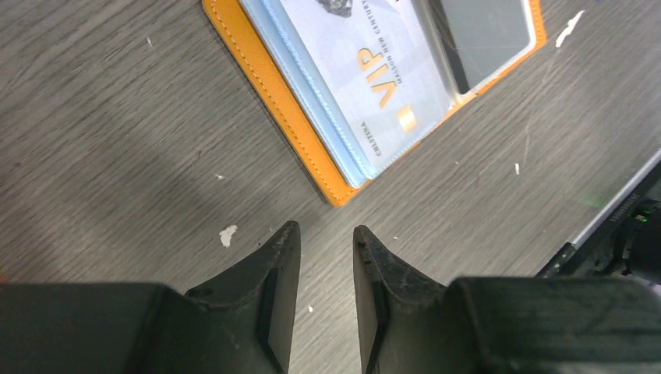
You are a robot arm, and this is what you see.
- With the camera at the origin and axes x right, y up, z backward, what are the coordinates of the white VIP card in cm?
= (1.3, 6.7, -14.5)
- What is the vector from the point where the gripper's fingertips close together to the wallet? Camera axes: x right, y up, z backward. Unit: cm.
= (1.7, 7.2, 0.0)
